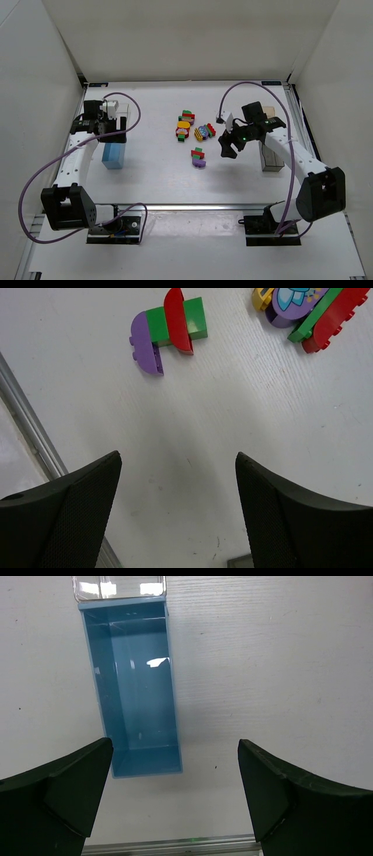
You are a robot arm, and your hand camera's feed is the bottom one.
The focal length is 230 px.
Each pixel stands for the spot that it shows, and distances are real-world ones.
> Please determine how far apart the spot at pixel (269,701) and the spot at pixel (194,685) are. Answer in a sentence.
The distance from the spot at pixel (269,701) to the spot at pixel (194,685) is 3.9 inches.
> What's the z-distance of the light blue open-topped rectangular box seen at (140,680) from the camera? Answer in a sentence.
From the viewpoint of this photo, the light blue open-topped rectangular box seen at (140,680) is 11.0 inches away.
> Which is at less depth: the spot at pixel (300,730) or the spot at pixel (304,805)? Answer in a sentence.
For the spot at pixel (300,730) versus the spot at pixel (304,805), closer to the camera is the spot at pixel (304,805).
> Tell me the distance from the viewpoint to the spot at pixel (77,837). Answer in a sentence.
From the viewpoint of this photo, the spot at pixel (77,837) is 4.1 inches away.
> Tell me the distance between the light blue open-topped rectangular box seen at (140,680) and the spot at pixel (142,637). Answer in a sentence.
The direct distance between the light blue open-topped rectangular box seen at (140,680) and the spot at pixel (142,637) works out to 2.0 inches.
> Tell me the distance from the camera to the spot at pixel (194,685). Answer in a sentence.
The range from the camera to the spot at pixel (194,685) is 11.2 inches.
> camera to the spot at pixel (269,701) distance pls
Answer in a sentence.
The spot at pixel (269,701) sits 11.5 inches from the camera.
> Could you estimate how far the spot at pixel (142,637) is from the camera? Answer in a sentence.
From where the picture was taken, the spot at pixel (142,637) is about 10.5 inches away.
